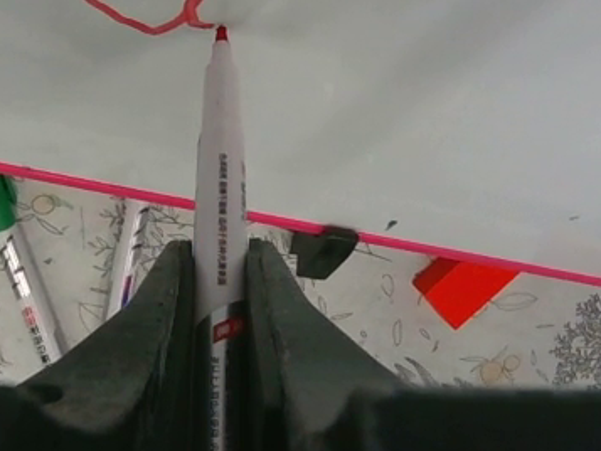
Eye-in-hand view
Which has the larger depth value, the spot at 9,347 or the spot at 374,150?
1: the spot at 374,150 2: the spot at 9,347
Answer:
2
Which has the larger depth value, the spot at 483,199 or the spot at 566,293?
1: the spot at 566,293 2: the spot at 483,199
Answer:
1
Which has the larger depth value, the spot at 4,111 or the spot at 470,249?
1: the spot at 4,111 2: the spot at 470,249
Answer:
2
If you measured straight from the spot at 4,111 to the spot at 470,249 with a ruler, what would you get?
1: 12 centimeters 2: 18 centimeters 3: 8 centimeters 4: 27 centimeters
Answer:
2
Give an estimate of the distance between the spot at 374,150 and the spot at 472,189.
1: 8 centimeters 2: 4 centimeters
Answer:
2
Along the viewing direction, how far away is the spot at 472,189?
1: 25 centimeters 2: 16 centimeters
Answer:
1
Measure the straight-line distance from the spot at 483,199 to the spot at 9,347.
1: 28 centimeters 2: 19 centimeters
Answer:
2
